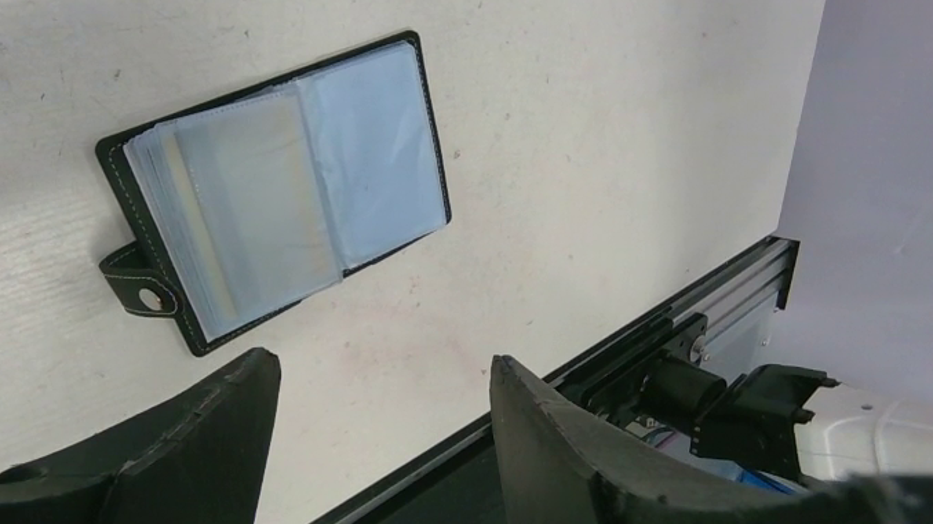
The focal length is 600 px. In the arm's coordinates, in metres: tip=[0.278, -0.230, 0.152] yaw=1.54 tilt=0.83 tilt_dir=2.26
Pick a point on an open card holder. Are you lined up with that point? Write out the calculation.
Open card holder: at (283, 186)
Where the gripper would land, going straight down: (186, 242)
Error right in the picture ≈ 0.044 m
Error up in the picture ≈ 0.018 m
Picture right, in the arm's axes = (cos(yaw), sin(yaw)) = (cos(1.54), sin(1.54)) = (0.031, 1.000)
Picture up, in the arm's axes = (-sin(yaw), cos(yaw)) = (-1.000, 0.031)
Move = error right × picture right + error up × picture up = 0.044 × (0.031, 1.000) + 0.018 × (-1.000, 0.031) = (-0.017, 0.045) m
New position = tip + move = (0.278, -0.230) + (-0.017, 0.045) = (0.261, -0.185) m
Length of the move = √((-0.017)² + 0.045²) = 0.048 m
Lined up (within 0.02 m)? 0.048 ≥ 0.02, so no
